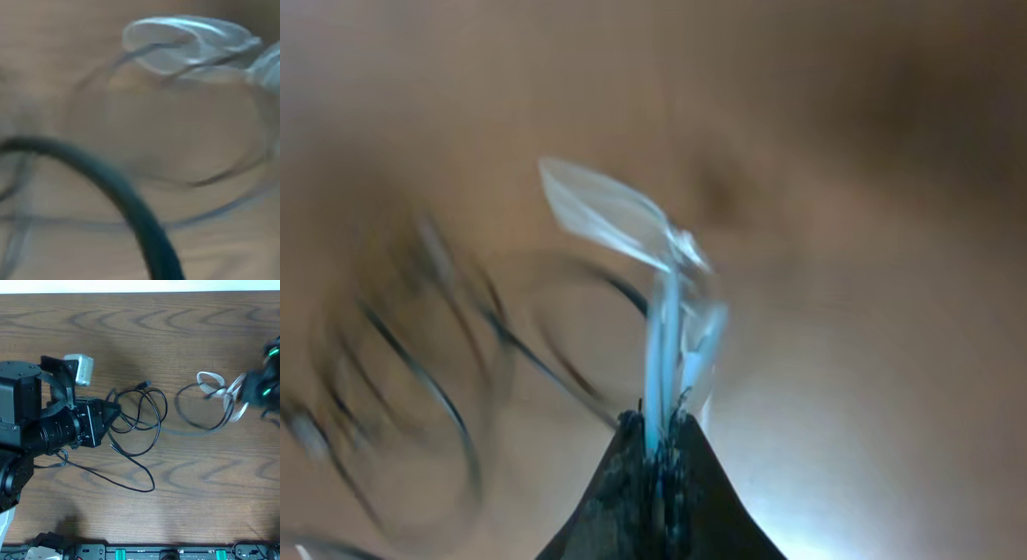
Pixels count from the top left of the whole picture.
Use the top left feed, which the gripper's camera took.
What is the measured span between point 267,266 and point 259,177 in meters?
0.096

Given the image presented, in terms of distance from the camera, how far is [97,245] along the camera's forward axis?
0.453 meters

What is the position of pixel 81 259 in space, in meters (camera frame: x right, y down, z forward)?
(-0.048, 0.101, 0.442)

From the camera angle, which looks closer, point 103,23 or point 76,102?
point 76,102

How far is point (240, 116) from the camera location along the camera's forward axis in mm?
571

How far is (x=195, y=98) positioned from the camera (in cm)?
54.8

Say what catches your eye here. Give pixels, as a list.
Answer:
- black cable [153,251]

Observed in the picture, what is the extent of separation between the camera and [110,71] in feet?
1.671

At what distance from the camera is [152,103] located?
0.521 meters

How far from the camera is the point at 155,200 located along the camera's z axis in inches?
19.37

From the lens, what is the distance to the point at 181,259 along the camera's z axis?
487 millimetres

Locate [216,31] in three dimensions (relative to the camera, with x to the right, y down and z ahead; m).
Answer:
(0.087, -0.121, 0.591)

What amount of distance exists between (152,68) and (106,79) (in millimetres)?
53

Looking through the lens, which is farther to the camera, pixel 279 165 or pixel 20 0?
pixel 279 165

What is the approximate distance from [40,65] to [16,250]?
161mm

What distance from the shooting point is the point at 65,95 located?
0.479m

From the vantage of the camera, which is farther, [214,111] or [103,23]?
[214,111]

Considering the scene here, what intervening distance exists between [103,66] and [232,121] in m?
0.153
